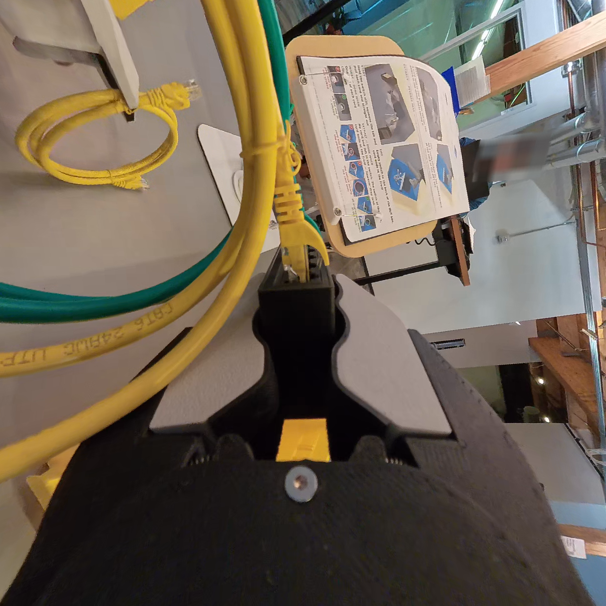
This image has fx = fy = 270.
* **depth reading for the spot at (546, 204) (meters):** 3.724
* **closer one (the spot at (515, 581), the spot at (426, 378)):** spot at (515, 581)
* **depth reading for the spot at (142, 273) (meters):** 0.296
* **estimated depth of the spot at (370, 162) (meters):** 0.449
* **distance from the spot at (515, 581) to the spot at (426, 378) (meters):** 0.040
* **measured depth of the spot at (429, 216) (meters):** 0.497
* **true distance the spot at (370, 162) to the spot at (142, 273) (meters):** 0.387
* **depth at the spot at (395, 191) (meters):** 0.468
